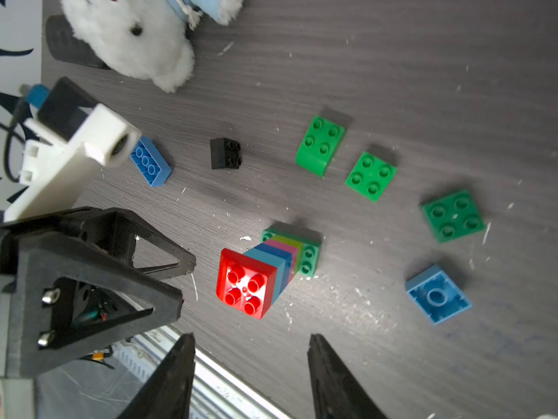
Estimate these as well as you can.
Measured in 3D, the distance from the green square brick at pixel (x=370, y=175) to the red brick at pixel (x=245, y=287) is 14.3 cm.
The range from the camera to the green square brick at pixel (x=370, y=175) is 22.0 cm.
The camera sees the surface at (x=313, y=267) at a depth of 24.1 cm.
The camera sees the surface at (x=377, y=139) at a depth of 23.2 cm.
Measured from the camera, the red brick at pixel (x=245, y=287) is 16.6 cm away.
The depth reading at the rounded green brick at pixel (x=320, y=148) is 23.0 cm.
